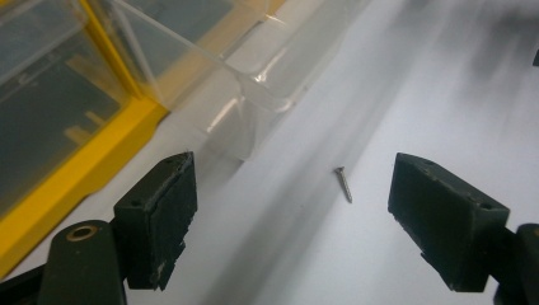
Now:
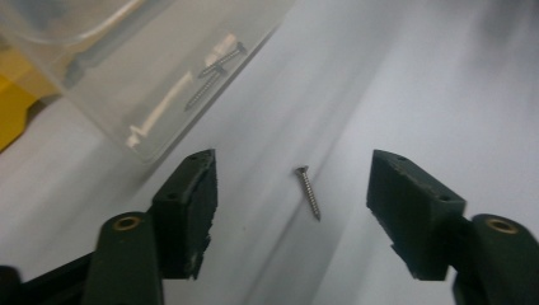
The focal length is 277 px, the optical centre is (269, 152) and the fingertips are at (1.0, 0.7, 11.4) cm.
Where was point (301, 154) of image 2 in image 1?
[338, 158]
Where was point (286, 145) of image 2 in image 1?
[328, 152]
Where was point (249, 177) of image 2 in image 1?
[304, 172]
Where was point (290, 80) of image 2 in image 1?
[331, 106]
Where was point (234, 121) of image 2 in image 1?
[293, 133]
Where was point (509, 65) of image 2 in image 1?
[494, 97]
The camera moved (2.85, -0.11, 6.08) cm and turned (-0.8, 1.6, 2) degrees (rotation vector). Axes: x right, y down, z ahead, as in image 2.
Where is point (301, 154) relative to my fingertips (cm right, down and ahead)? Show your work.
In image 1: (338, 158)
Lens distortion: small
With the camera's turn undone = (338, 158) rotated by (0.8, -1.6, -2) degrees = (330, 152)
Parallax in x = 330 − 301 = 29 px
Pixels from centre = 330 − 269 = 61 px
Depth = (focal length × move right − pixels from centre × move ahead) ÷ parallax = (277 × 2.85 − 61 × 6.08) ÷ 29 = (789.45 − 370.88) ÷ 29 = 418.57 ÷ 29 = 14.4 cm
Right of the camera = (x − centre x) × depth ÷ focal length = (301 − 269) × 14.4 ÷ 277 = 1.7 cm
Down from the camera = (y − centre y) × depth ÷ focal length = (154 − 152) × 14.4 ÷ 277 = 0.1 cm
From the fingertips = (right, down, depth) − fingertips = (1.7, 0.1, 14.4) − (1.0, 0.7, 11.4) = (0.7, -0.6, 3.0) cm
Between the fingers? no
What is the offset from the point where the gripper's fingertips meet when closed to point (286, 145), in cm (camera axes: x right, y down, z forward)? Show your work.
In image 1: (328, 152)
Lens distortion: small
With the camera's turn undone = (328, 152) rotated by (0.8, -1.6, -2) degrees = (320, 146)
Parallax in x = 320 − 286 = 34 px
Pixels from centre = 320 − 269 = 51 px
Depth = (focal length × move right − pixels from centre × move ahead) ÷ parallax = (277 × 2.85 − 51 × 6.08) ÷ 34 = (789.45 − 310.08) ÷ 34 = 479.37 ÷ 34 = 14.1 cm
Right of the camera = (x − centre x) × depth ÷ focal length = (286 − 269) × 14.1 ÷ 277 = 0.9 cm
Down from the camera = (y − centre y) × depth ÷ focal length = (145 − 152) × 14.1 ÷ 277 = -0.4 cm
From the fingertips = (right, down, depth) − fingertips = (0.9, -0.4, 14.1) − (1.0, 0.7, 11.4) = (-0.1, -1.1, 2.7) cm
Between the fingers? no
